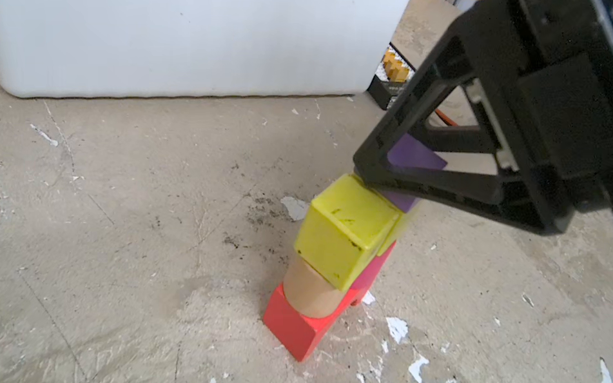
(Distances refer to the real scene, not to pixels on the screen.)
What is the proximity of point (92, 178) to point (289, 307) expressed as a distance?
14.8 centimetres

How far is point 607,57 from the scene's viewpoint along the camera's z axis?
97 mm

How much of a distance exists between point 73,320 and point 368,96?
0.331 metres

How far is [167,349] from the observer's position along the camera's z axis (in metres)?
0.210

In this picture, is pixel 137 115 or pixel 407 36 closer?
pixel 137 115

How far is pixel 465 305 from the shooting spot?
28.9 cm

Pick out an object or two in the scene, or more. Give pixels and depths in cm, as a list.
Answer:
- tower (333,267): 18.3 cm
- red slab (294,328): 21.8 cm

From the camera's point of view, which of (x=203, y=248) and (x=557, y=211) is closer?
(x=557, y=211)

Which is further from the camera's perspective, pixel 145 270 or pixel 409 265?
pixel 409 265

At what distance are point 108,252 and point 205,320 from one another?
65 millimetres

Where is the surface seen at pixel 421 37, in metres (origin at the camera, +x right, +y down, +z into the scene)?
(0.159, -0.200, 0.604)

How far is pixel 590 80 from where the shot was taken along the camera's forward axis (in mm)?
100

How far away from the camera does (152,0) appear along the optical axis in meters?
0.274

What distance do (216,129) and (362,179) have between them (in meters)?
0.179

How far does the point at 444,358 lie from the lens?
0.256 m

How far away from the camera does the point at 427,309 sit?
0.907 ft

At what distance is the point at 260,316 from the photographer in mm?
237

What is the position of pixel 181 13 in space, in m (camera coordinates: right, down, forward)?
(-0.085, -0.113, 0.288)
